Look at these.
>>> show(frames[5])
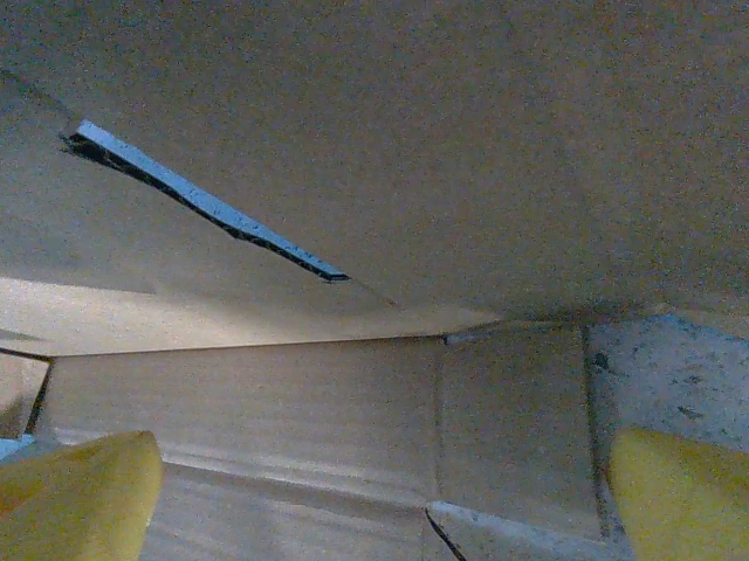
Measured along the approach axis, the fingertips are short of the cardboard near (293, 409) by 6.2 centimeters.
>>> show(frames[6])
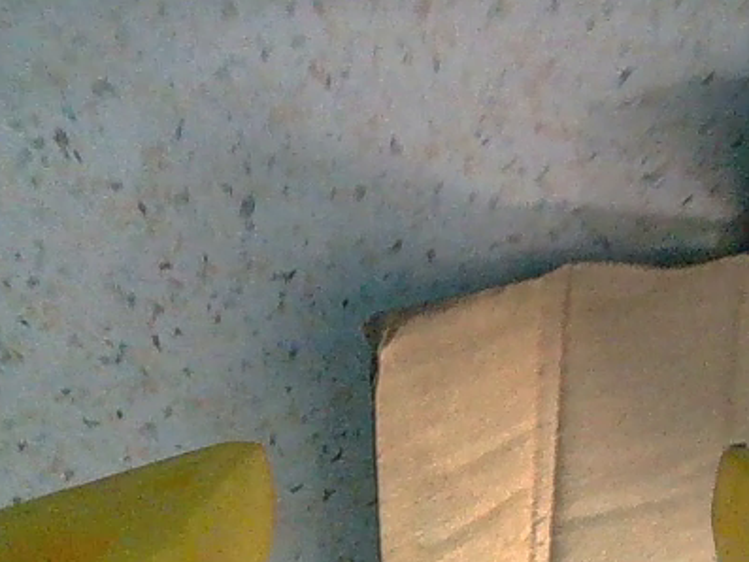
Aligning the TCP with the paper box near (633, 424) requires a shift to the right.
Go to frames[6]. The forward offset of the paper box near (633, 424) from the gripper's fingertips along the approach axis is 7.5 centimeters.
